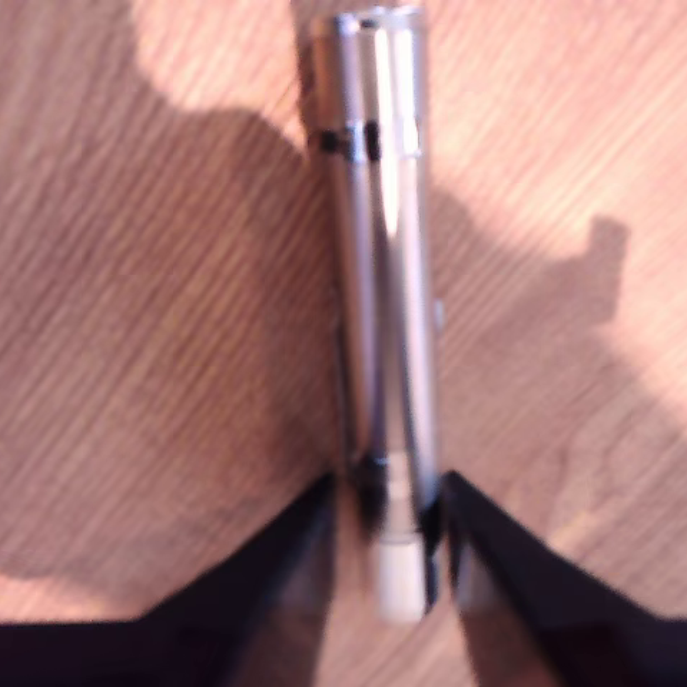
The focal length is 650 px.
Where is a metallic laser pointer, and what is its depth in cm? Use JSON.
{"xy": [371, 53], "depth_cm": 9.7}
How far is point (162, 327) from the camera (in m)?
0.121
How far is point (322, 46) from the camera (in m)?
0.099
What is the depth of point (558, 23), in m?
0.112
